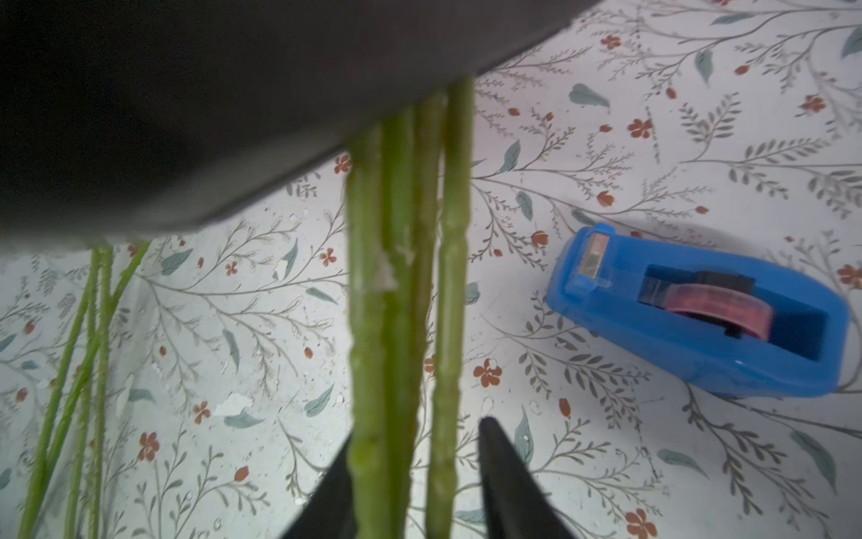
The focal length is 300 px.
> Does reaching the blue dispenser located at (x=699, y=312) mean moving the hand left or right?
Right
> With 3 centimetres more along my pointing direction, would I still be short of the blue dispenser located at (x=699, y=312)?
Yes
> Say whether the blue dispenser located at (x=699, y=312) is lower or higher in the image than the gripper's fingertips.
Higher
